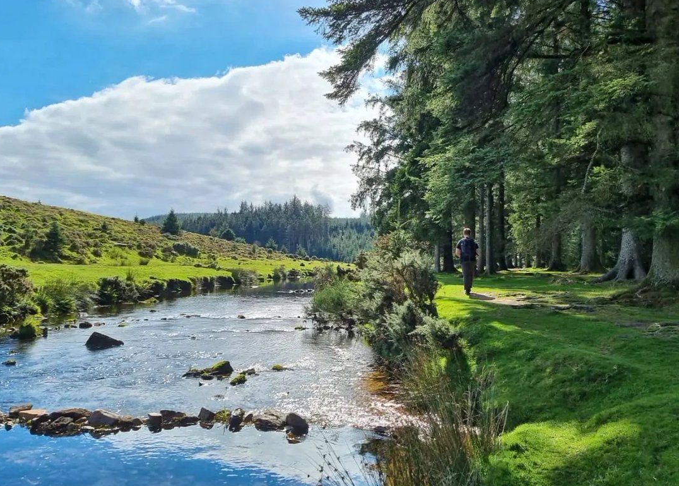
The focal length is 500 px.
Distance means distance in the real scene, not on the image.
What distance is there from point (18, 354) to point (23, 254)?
34.4 meters

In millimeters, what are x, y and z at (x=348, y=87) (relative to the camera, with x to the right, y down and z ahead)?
(283, -5100, 16396)

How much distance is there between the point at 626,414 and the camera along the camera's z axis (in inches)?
229

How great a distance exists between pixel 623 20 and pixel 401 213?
61.8 feet

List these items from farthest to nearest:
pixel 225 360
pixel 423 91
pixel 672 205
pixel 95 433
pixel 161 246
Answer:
pixel 161 246
pixel 423 91
pixel 225 360
pixel 672 205
pixel 95 433

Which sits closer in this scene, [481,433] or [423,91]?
[481,433]

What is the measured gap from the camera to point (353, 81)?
16.3 m

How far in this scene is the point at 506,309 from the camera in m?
13.2

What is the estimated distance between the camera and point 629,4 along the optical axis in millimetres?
14097

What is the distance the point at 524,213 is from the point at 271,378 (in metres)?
21.8

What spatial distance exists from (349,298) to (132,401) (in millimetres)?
12346

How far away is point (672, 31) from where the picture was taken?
12.1m

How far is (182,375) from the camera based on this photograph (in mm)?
13884

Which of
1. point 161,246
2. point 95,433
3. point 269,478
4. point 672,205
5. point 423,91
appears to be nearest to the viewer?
point 269,478

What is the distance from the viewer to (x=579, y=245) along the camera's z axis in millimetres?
44317

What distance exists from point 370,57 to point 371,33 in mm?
698

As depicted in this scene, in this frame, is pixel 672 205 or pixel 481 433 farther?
pixel 672 205

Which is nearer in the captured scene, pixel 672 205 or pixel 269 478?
pixel 269 478

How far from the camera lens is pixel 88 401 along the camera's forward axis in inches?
446

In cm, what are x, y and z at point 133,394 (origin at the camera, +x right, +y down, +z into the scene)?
(-496, 365, 1198)

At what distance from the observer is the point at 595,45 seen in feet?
43.3

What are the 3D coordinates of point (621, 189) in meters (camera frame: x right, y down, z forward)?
(7.96, -1.50, 14.05)

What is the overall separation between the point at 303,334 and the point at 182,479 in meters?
14.1
